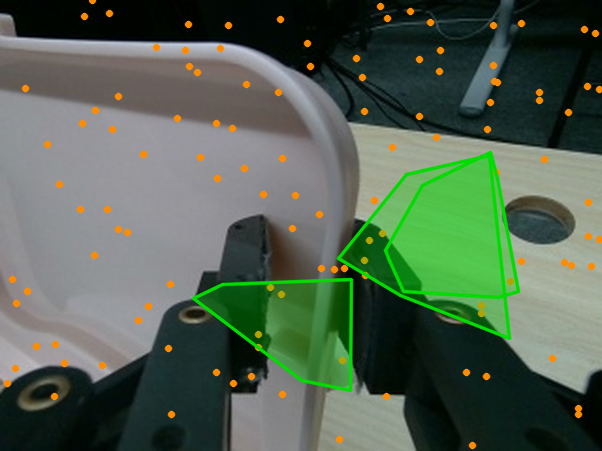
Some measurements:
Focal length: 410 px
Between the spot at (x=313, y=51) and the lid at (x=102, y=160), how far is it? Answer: 1.593 m
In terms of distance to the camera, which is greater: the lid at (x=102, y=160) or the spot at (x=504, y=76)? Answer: the spot at (x=504, y=76)
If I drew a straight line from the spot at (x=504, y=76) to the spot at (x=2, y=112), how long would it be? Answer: 1.565 m
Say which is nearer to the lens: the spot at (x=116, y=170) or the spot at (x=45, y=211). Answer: the spot at (x=116, y=170)
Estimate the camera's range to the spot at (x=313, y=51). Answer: 1.599 m
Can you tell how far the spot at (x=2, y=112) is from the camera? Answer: 0.168 m
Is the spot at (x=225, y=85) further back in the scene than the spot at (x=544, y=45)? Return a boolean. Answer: false
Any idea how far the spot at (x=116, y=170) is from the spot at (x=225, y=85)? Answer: 0.075 m
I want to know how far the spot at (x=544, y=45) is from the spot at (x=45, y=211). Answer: 1.726 m
